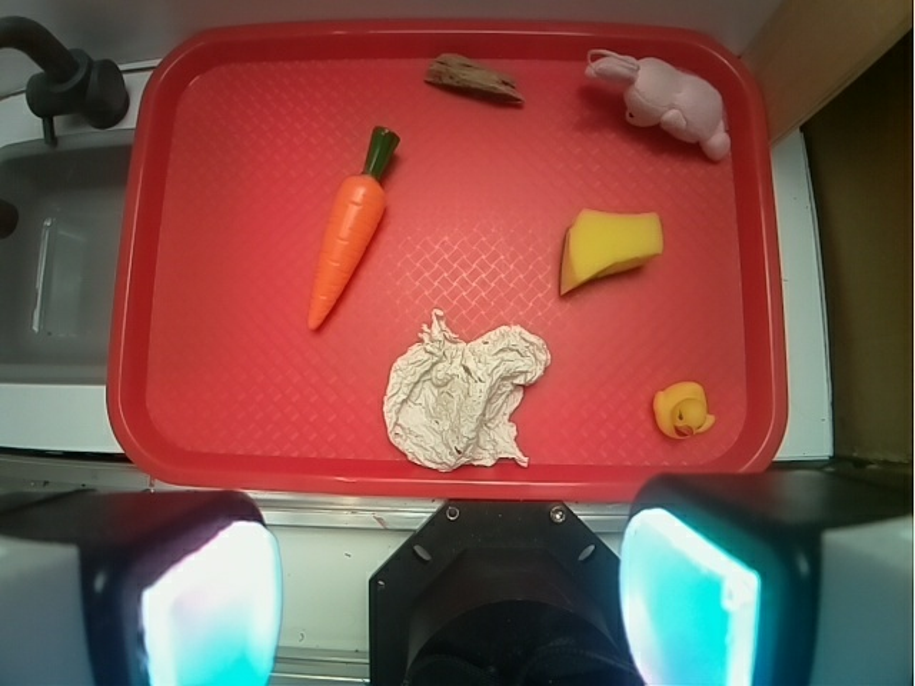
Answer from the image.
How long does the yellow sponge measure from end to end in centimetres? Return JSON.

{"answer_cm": 6}

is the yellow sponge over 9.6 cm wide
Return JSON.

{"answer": false}

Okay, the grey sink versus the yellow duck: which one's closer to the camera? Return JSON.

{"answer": "yellow duck"}

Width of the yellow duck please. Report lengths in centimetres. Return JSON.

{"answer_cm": 3}

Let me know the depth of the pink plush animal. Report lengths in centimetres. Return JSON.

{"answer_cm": 28}

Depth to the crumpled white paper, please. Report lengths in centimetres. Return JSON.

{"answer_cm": 28}

